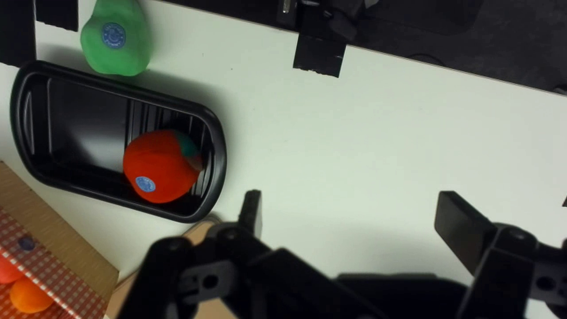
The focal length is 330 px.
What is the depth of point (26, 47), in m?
0.375
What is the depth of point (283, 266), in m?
0.092
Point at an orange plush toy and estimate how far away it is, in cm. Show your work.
Position in the image: (162, 157)
Edges: (131, 184), (194, 145)
Span in pixels = √((194 - 131)² + (184 - 145)²) = 74 px
Actual span ≈ 7.5 cm
Distance from the camera = focal length · actual span / span in pixels = 330 · 7.5 / 74 = 33.4 cm
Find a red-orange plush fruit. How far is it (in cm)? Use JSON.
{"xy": [30, 299], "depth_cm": 45.4}
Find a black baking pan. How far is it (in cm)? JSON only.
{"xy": [79, 113], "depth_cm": 39.6}
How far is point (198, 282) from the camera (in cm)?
11.3
